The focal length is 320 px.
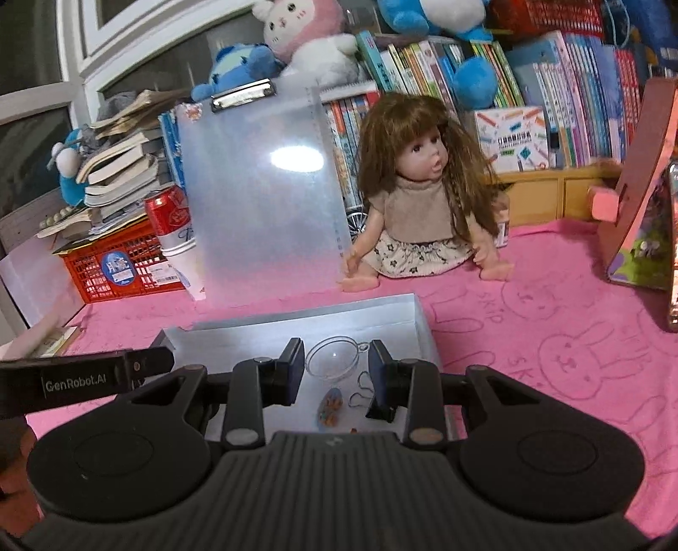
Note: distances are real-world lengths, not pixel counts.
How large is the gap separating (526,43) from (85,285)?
1.03 metres

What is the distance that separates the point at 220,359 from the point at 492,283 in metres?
0.32

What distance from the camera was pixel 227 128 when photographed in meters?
0.41

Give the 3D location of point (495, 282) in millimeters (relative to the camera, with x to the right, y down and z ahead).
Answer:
(187, 15, 337)

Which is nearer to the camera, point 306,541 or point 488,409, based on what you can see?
point 306,541

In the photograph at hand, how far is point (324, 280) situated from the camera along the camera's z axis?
42.0 centimetres

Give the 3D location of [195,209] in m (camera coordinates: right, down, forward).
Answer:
(-0.205, -0.089, 0.427)

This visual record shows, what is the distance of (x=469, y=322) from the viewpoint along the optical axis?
11.56 inches

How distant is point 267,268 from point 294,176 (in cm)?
13.3

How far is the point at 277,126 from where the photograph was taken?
16.23 inches

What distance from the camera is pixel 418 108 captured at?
307 mm

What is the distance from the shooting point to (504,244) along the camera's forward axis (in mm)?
398

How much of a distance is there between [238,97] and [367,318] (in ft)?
1.17

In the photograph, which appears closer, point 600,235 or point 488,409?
point 488,409

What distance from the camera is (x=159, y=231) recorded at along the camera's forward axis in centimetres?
40.6

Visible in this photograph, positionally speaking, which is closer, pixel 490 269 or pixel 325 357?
pixel 325 357

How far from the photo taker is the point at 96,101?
587mm

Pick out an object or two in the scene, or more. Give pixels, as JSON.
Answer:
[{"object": "black binder clip", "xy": [380, 413]}, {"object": "clear plastic half-dome", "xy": [333, 362]}]
